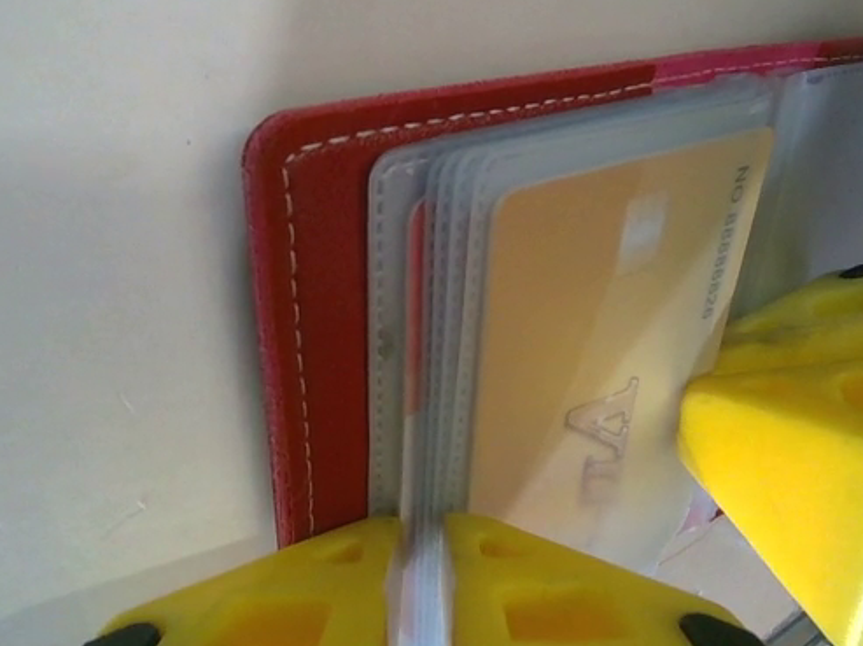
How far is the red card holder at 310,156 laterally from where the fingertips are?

1.1 cm left

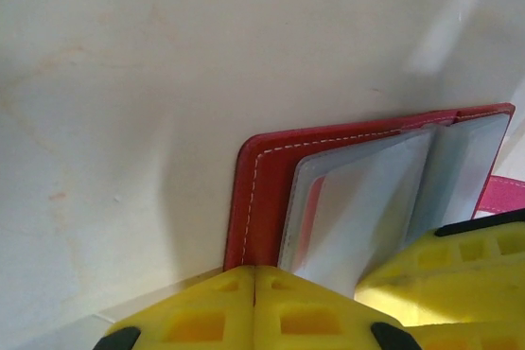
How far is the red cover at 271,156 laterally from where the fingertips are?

0.3 cm right

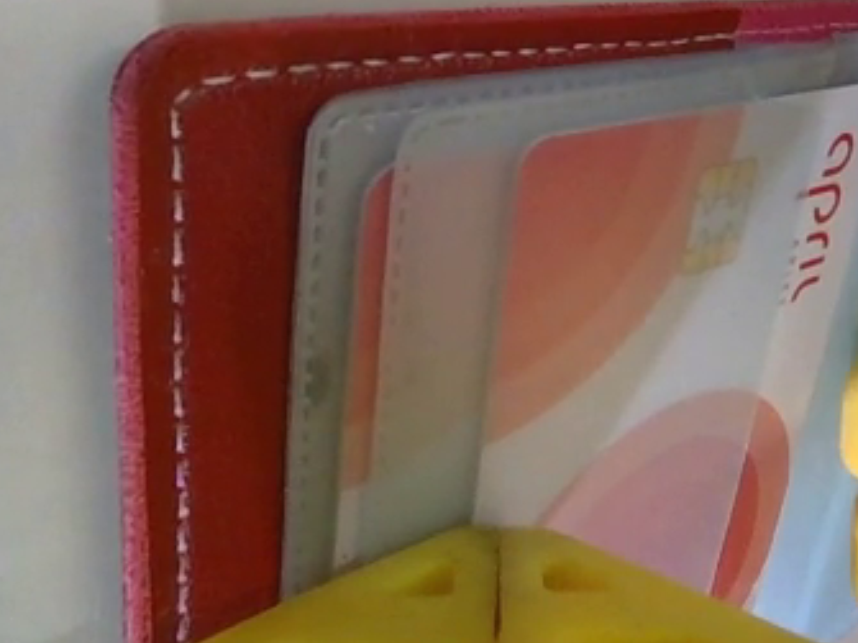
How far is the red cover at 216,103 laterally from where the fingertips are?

1.9 cm left

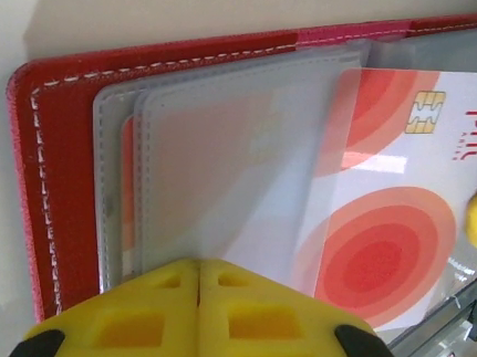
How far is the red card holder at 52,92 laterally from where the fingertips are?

2.2 cm left

